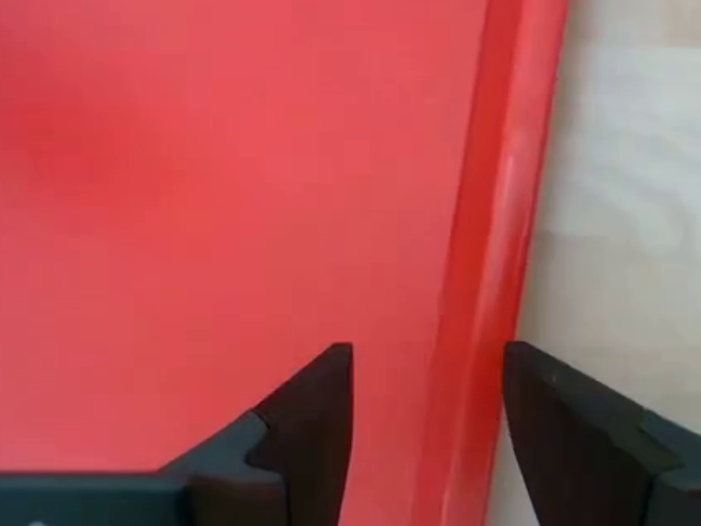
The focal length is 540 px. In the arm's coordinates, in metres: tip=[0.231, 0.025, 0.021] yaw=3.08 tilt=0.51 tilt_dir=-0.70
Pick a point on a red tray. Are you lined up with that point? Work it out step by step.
Red tray: pixel (193, 169)
Where the gripper would land: (453, 343)
Error right in the picture ≈ -0.079 m
Error up in the picture ≈ 0.046 m
Picture right, in the arm's axes = (cos(yaw), sin(yaw)) = (cos(3.08), sin(3.08)) = (-0.998, 0.062)
Picture up, in the arm's axes = (-sin(yaw), cos(yaw)) = (-0.062, -0.998)
Move = error right · picture right + error up · picture up = -0.079 · (-0.998, 0.062) + 0.046 · (-0.062, -0.998) = (0.076, -0.051) m
Goal = tip + move = (0.231, 0.025) + (0.076, -0.051) = (0.307, -0.026) m
Distance to move = √(0.076² + (-0.051)²) = 0.092 m
Lined up (within 0.02 m)? 0.092 ≥ 0.02, so no
